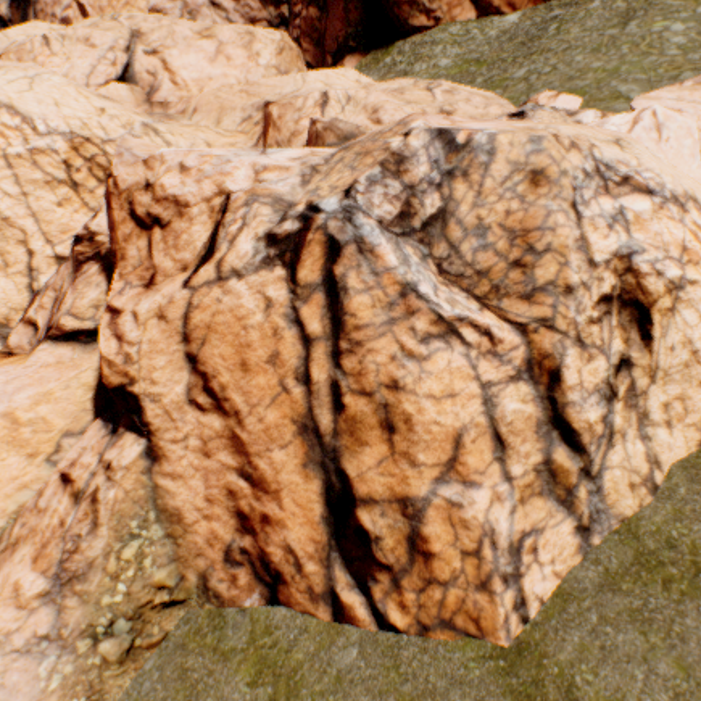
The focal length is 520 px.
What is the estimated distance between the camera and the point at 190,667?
1105 cm

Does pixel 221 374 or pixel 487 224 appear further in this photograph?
pixel 221 374

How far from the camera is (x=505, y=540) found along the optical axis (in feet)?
29.2

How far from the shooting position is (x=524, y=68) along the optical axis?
30.0m

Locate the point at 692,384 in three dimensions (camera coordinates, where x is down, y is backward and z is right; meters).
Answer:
(0.67, -9.73, 6.88)

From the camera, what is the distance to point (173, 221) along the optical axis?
12.6m

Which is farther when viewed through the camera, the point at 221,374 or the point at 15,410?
the point at 15,410

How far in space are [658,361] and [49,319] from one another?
16.6m

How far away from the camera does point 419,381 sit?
9.17m

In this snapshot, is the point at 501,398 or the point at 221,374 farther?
the point at 221,374

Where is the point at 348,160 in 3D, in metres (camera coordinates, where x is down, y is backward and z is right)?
(-4.24, -11.23, 0.01)

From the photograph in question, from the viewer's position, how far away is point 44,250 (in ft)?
76.5

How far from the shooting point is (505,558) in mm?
8871

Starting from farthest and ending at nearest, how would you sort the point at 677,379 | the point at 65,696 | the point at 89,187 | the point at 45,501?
the point at 89,187
the point at 45,501
the point at 65,696
the point at 677,379

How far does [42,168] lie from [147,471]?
17517 millimetres

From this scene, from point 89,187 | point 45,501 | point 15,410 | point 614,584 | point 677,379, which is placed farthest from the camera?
point 89,187

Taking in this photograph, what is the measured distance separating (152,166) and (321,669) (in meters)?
11.5

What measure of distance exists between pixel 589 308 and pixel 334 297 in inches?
184

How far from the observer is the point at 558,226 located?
908 centimetres

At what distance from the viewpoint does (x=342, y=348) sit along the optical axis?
32.0ft

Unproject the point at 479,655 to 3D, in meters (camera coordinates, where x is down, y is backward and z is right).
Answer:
(5.07, -8.84, 2.21)

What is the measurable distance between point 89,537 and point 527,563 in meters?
8.50

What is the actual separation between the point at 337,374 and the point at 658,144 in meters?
12.9
